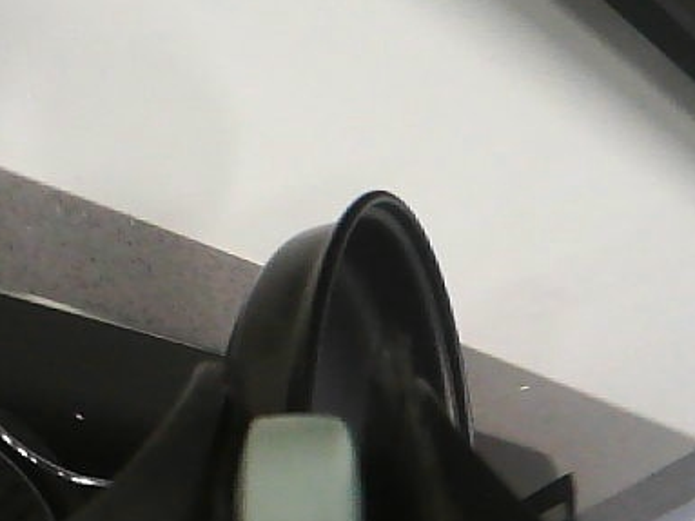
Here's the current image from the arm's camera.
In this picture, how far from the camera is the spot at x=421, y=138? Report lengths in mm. 602 mm.
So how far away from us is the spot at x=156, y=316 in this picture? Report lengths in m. 0.56 m.
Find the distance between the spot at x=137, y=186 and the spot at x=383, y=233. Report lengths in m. 0.36 m.
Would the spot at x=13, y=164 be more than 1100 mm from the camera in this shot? No.
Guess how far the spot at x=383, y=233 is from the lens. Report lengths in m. 0.25 m.
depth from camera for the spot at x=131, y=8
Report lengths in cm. 47 cm.
